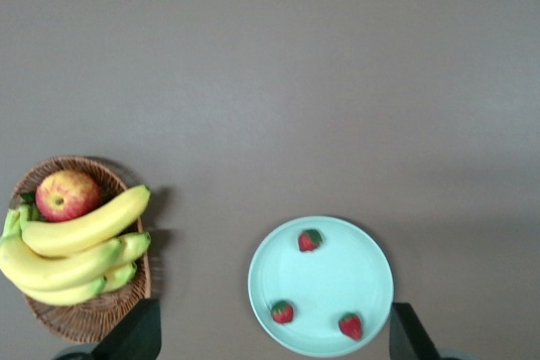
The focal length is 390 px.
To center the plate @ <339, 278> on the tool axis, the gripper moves 64 millimetres right and 115 millimetres down.
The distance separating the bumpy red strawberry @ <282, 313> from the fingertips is 404 millimetres.
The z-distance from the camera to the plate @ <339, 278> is 552 millimetres.
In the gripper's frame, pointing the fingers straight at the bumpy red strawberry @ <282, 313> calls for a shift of 15 millimetres left and 162 millimetres down.
